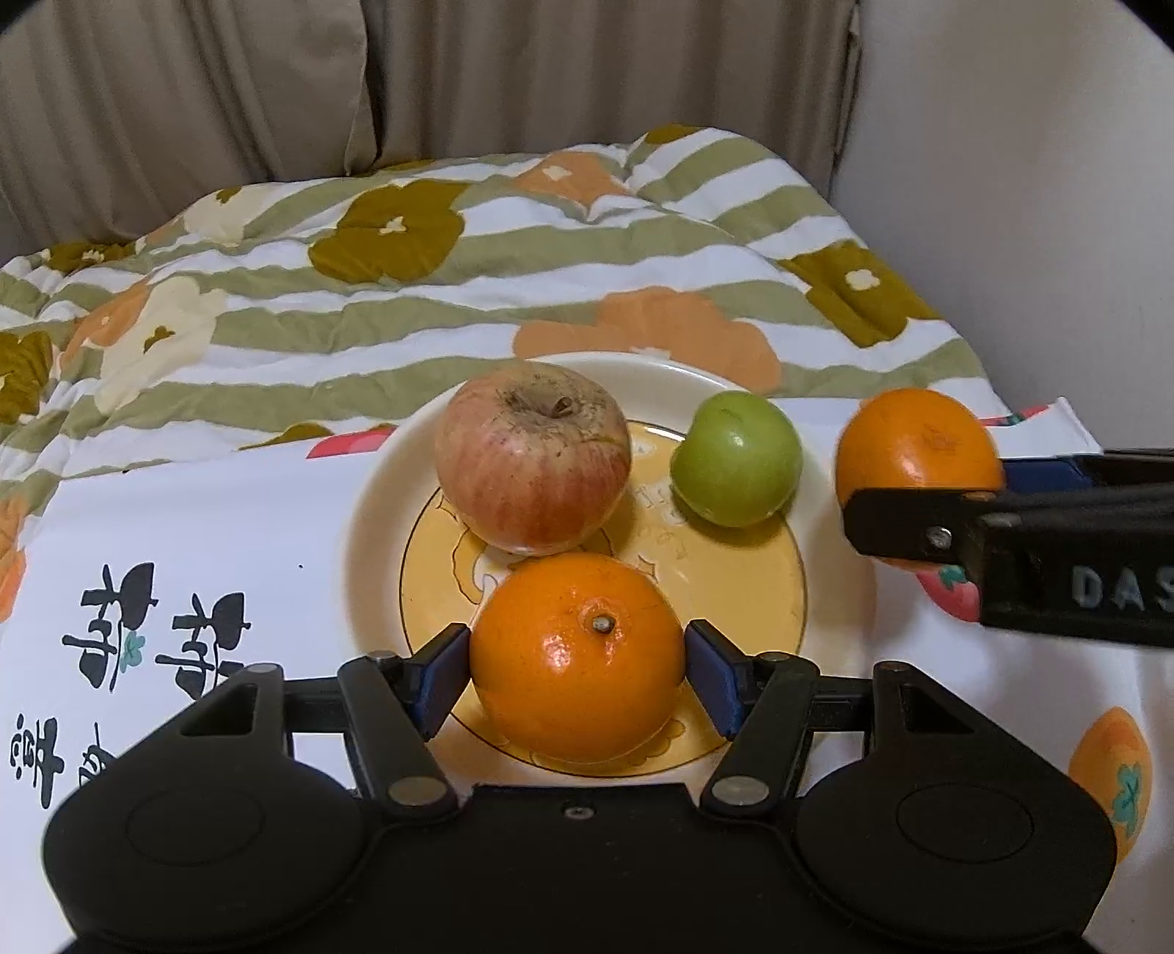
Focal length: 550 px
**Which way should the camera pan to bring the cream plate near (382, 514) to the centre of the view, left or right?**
left

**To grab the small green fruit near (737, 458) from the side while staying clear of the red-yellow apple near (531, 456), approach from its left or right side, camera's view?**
right

